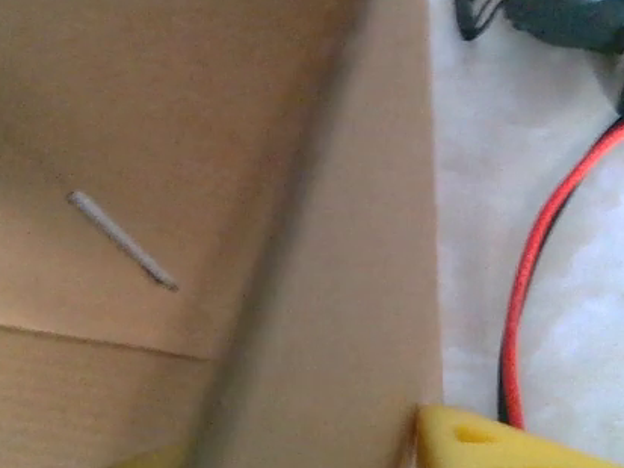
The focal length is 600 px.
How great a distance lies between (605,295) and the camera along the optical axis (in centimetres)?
16.3

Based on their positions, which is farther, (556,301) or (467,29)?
(467,29)

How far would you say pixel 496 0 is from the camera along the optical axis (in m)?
0.211

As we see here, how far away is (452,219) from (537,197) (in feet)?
0.089

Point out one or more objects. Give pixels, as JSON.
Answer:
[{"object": "red-black wire", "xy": [535, 246]}]

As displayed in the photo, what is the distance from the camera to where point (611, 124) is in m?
0.184

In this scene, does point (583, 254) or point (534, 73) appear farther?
point (534, 73)

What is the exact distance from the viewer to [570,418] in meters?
0.152

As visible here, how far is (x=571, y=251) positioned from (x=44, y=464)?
0.164m

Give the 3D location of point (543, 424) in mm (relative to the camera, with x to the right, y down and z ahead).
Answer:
(61, 50, 153)

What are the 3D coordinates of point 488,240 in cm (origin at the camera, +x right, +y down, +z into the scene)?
(5.3, 0.2, 17.7)

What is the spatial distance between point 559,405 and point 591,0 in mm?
119

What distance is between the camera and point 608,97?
7.42 inches

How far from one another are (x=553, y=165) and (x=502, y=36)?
0.182 ft

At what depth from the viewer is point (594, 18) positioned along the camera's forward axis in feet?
0.568

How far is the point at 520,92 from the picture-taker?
0.196 metres

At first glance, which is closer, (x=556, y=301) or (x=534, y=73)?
(x=556, y=301)

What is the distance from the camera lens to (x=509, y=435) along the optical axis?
7.8 centimetres
